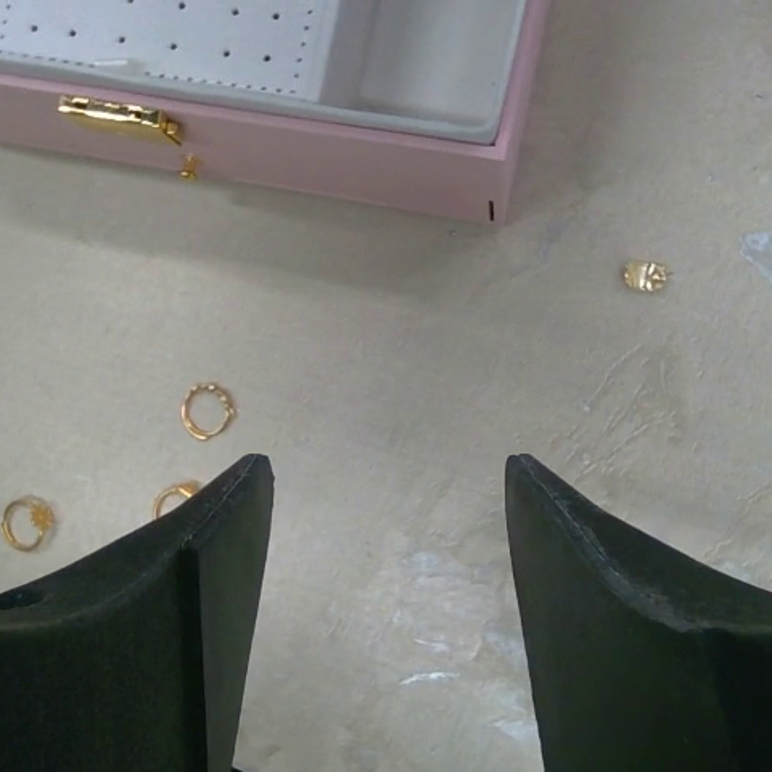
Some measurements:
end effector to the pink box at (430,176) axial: 9.9 cm
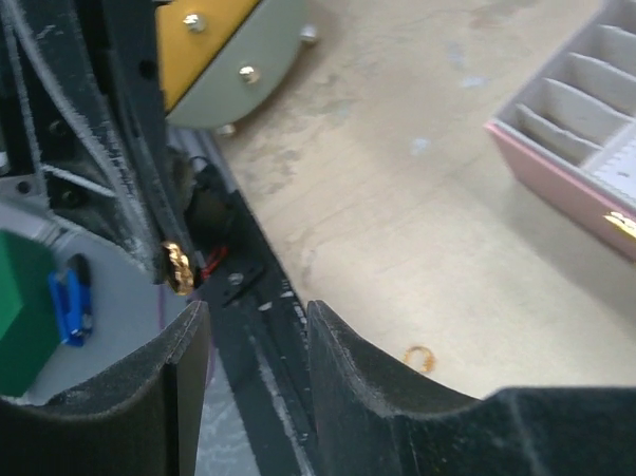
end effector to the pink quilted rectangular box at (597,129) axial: 14.9 cm
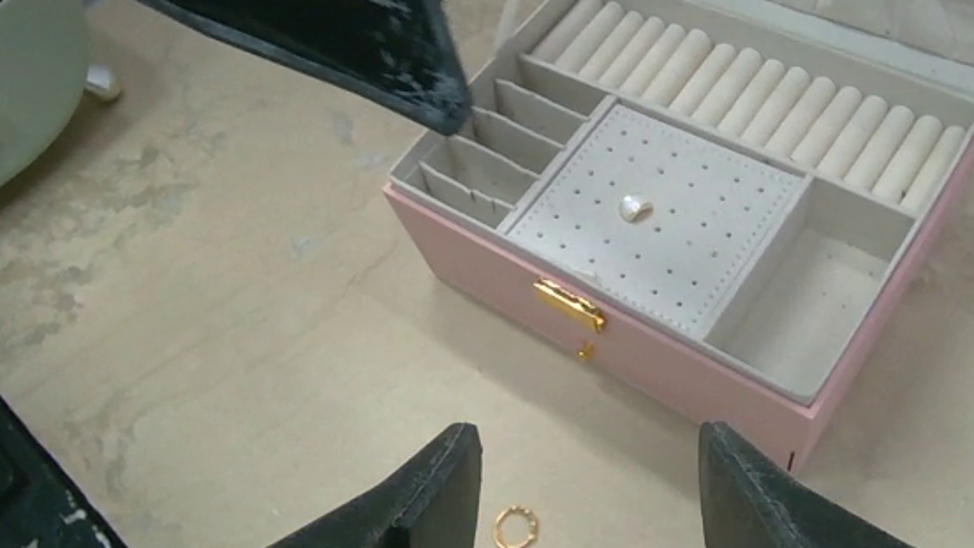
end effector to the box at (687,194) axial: 19.2 cm
